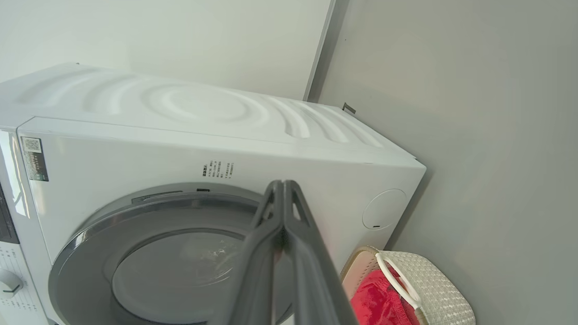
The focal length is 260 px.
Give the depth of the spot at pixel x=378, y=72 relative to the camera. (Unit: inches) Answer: 31.4 inches
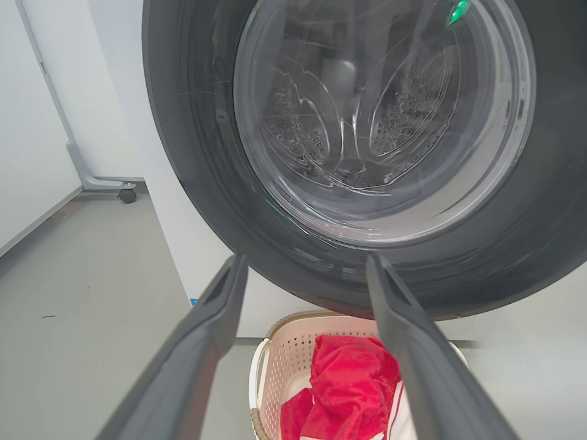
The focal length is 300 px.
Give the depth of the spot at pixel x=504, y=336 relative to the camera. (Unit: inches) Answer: 25.6 inches
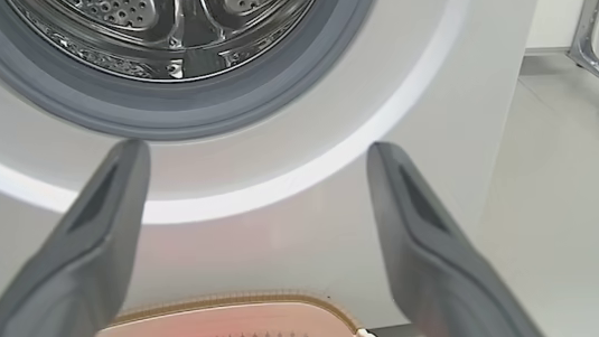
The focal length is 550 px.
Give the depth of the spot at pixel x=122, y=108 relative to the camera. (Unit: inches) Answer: 16.7 inches
